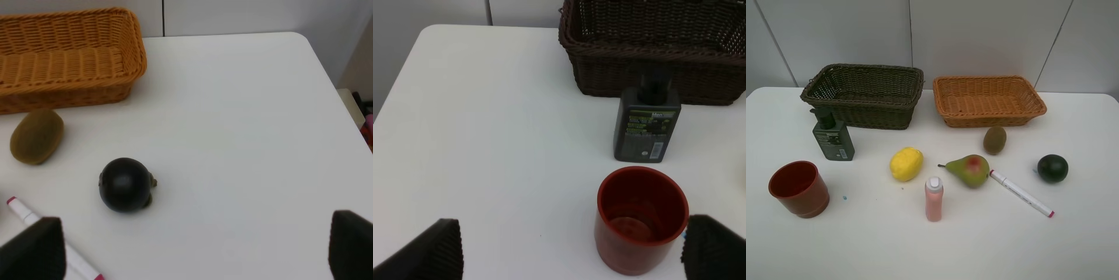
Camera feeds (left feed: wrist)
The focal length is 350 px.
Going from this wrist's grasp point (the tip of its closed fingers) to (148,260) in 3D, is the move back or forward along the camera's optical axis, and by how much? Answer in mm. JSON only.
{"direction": "forward", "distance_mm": 264}

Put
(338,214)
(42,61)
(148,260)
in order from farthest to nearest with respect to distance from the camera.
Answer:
(42,61)
(148,260)
(338,214)

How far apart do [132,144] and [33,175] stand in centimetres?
13.3

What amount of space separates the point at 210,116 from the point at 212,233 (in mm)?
191

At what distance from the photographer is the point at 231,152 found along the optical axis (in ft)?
1.59

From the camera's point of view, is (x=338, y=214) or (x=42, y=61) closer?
(x=338, y=214)

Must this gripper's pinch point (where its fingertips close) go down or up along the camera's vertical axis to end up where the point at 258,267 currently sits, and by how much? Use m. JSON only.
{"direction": "down", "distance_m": 0.103}

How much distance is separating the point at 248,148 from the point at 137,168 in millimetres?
170

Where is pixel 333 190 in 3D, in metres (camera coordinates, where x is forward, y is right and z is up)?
(0.447, 0.185, -0.060)

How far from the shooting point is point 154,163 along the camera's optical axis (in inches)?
18.56

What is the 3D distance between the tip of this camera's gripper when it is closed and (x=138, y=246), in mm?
294

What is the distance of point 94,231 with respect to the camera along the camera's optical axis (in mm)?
406

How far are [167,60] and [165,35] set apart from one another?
7.3 centimetres

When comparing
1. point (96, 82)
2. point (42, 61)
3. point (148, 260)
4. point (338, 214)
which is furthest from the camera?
point (42, 61)

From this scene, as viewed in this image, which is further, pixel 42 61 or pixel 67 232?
pixel 42 61

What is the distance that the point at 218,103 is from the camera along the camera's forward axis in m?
0.55

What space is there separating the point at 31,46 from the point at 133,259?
41.7 centimetres

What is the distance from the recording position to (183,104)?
54.9cm

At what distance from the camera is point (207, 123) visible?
1.715ft

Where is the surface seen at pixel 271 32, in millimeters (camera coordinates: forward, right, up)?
(687, 165, 214)

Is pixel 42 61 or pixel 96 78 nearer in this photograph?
pixel 96 78

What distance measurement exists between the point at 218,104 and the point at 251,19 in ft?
0.70

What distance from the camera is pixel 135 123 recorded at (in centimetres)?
52.0

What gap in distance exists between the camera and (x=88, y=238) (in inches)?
15.75

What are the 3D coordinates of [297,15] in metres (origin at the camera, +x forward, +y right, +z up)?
(0.663, 0.208, 0.237)

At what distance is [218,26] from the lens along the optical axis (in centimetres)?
66.3

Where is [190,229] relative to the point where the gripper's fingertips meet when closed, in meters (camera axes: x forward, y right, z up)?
(0.289, 0.001, -0.070)
